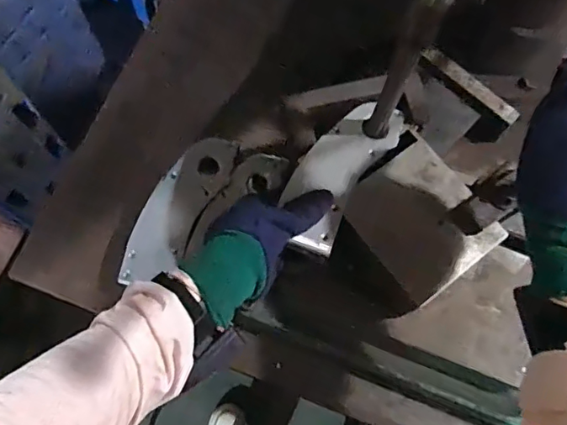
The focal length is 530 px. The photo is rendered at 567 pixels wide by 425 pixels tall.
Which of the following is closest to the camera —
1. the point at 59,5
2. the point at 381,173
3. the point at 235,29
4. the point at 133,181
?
the point at 381,173

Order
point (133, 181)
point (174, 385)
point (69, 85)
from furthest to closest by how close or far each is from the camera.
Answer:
point (69, 85) > point (133, 181) > point (174, 385)

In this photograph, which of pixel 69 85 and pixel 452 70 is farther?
pixel 69 85

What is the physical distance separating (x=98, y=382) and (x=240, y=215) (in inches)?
7.30

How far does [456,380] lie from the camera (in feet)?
1.823

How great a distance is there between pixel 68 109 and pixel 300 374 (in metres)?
0.738

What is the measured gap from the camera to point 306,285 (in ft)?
1.864

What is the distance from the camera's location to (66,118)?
3.452 ft

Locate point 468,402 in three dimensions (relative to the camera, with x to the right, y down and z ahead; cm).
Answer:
(19.4, 20.1, 55.8)

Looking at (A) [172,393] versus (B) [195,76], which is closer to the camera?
(A) [172,393]

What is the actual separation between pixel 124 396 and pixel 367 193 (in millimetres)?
276

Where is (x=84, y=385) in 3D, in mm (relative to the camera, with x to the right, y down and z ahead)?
(-137, 119, 365)

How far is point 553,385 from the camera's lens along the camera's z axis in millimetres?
322

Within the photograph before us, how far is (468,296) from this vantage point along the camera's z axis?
0.549 meters

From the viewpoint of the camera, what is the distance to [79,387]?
36.3 centimetres

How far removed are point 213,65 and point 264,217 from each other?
31.6 cm

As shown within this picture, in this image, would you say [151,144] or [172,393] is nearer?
[172,393]

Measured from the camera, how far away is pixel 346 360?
1.928 ft

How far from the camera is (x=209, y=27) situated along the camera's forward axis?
2.404ft

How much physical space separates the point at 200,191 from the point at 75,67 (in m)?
0.590

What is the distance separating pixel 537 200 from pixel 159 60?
524 mm

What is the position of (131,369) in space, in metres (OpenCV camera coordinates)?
(-0.111, 0.115, 0.388)

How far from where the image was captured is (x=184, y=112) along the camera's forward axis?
68.8cm
